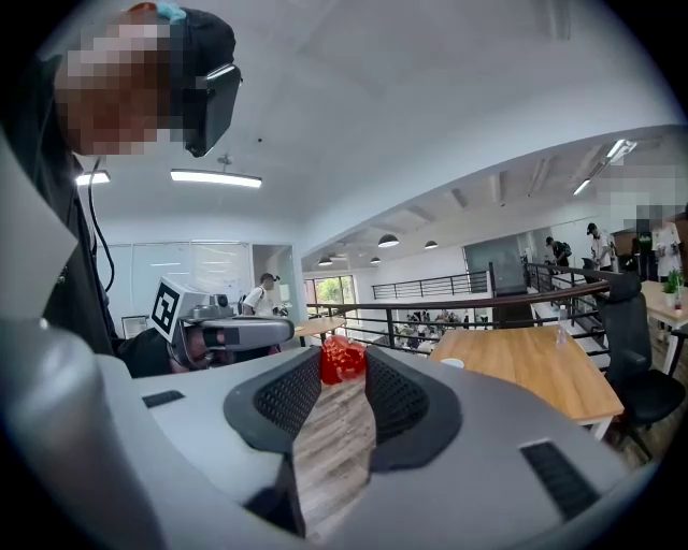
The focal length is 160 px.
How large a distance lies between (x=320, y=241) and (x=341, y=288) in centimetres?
463.2

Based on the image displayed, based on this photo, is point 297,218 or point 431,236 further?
point 431,236

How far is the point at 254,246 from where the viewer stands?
2.533 meters

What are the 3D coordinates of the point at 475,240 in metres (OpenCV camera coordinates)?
(4.173, -1.019, 4.286)

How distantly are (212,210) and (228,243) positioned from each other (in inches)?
25.42

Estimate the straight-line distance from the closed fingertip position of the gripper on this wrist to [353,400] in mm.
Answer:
1817

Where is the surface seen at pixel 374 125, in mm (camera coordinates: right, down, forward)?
(376, -1814, 1580)

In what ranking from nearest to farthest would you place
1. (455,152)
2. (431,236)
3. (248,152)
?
1. (455,152)
2. (248,152)
3. (431,236)

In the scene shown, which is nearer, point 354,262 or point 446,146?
point 446,146

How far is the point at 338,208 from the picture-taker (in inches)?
86.54

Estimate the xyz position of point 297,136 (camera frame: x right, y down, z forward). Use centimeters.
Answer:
(-62.2, -179.9, 174.9)

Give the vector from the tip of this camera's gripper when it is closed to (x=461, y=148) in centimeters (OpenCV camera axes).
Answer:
(95.3, -104.7, 84.1)

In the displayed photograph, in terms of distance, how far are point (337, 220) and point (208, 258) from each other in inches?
79.05

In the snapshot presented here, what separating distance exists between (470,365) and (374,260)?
6142 millimetres

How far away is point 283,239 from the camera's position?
9.171 feet

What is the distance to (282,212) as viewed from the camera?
2.851 meters

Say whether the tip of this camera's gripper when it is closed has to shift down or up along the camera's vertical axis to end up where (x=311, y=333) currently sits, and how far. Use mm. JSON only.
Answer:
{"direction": "down", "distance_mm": 654}

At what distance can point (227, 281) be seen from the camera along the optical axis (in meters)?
2.127

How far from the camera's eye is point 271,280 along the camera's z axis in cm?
187.3

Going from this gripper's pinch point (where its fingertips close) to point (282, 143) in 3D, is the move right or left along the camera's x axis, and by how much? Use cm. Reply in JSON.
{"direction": "left", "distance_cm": 83.1}

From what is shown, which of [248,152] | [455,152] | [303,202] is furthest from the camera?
[303,202]

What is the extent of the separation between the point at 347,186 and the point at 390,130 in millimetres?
871

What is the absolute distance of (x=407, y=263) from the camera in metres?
6.278

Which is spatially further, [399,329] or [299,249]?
[399,329]

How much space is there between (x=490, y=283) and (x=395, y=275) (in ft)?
12.032

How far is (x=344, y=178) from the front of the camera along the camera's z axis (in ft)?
6.795

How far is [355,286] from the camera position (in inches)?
278.63
